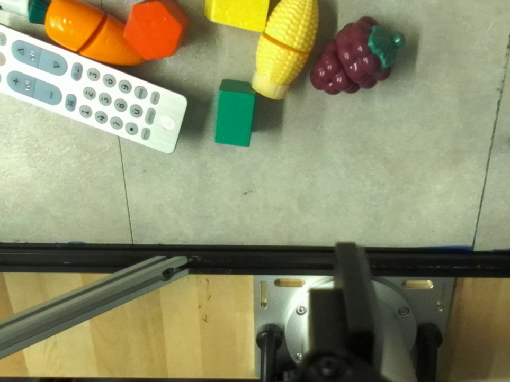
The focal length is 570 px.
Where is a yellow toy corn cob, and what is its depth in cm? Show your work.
Pixel: (292, 26)
Endpoints: (264, 32), (309, 52)
Span in pixels = √((309 − 264)² + (52 − 32)²) = 49 px
Physical span ≈ 3.4 cm
Distance from the camera = focal length × physical span ÷ span in pixels = 570 × 3.4 ÷ 49 = 39.6 cm
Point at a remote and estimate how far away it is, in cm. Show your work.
Pixel: (41, 73)
Endpoints: (69, 117), (91, 59)
Span in pixels = √((91 − 69)² + (117 − 59)²) = 62 px
Physical span ≈ 4.7 cm
Distance from the camera = focal length × physical span ÷ span in pixels = 570 × 4.7 ÷ 62 = 43.2 cm
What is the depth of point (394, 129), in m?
0.459
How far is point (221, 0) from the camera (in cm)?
38.7
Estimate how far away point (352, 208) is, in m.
0.493
